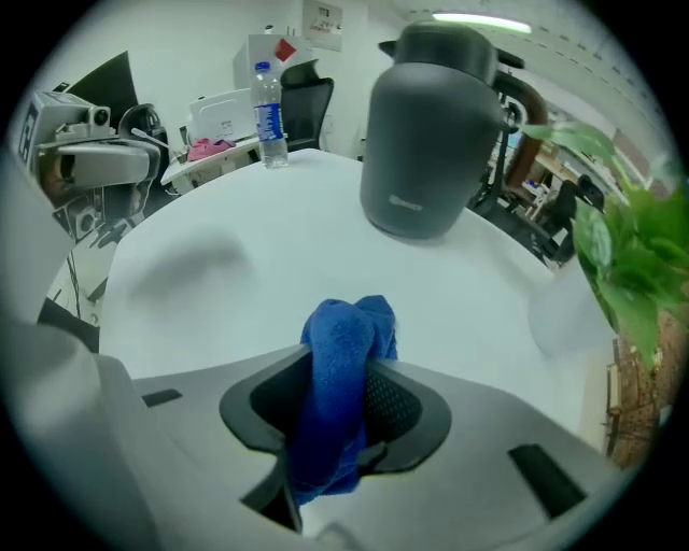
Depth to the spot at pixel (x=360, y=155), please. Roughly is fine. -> About 88 inches.
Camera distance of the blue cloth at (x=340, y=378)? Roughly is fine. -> About 3 inches.
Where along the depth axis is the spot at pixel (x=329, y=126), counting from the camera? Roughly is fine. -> About 63 inches.
